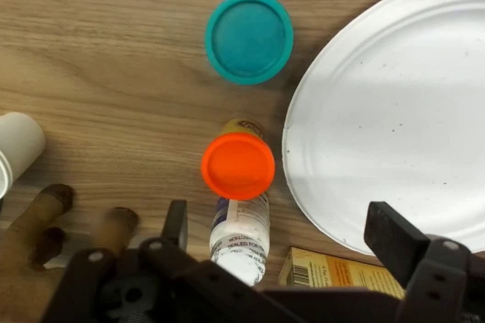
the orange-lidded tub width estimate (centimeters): 5.1
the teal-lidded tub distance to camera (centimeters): 19.6
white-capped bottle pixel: (x=243, y=237)
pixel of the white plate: (x=318, y=151)
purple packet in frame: no
